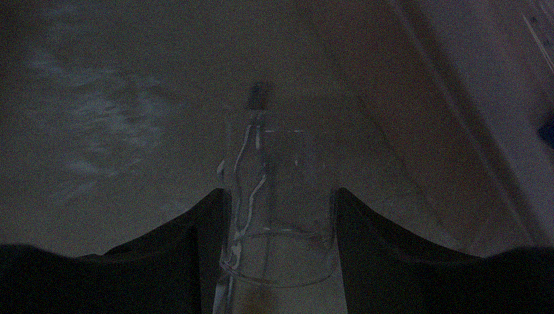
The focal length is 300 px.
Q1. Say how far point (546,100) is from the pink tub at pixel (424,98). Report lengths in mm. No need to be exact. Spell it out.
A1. one hundred four millimetres

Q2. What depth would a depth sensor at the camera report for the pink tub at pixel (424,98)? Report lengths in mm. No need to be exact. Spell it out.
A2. two hundred twenty-three millimetres

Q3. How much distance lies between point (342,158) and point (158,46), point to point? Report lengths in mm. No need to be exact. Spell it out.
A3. one hundred fifty-three millimetres

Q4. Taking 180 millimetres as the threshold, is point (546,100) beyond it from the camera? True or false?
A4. true

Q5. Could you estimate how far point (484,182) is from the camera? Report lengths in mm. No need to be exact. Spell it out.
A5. two hundred thirty-six millimetres

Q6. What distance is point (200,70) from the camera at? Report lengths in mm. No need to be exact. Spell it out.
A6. two hundred six millimetres

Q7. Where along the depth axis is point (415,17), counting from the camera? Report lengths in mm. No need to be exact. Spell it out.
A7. two hundred twelve millimetres

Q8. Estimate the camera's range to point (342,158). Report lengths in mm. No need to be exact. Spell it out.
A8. two hundred twenty-seven millimetres

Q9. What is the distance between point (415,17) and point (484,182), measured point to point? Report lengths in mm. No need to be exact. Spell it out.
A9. one hundred forty-three millimetres

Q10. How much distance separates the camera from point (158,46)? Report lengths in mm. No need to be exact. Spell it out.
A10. two hundred one millimetres

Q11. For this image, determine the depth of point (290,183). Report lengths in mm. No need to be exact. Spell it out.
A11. two hundred twenty-five millimetres

